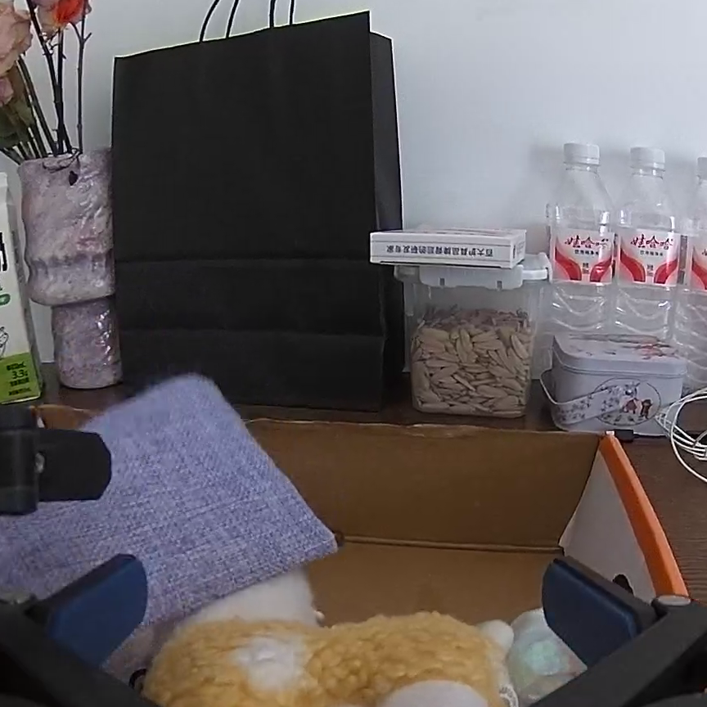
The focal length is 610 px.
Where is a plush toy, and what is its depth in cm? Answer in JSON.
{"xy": [256, 655], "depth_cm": 14.5}
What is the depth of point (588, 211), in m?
0.48
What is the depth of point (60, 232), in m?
0.52
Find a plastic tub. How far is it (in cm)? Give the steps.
Pixel: (475, 319)
Endpoints: (410, 347), (535, 335)
Span in the image = √((535 − 410)² + (347 − 335)²) = 126 px
Actual span ≈ 9.9 cm
Distance from the camera = focal length × actual span ÷ span in the image = 610 × 9.9 ÷ 126 = 47.9 cm
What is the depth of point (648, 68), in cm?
44.3
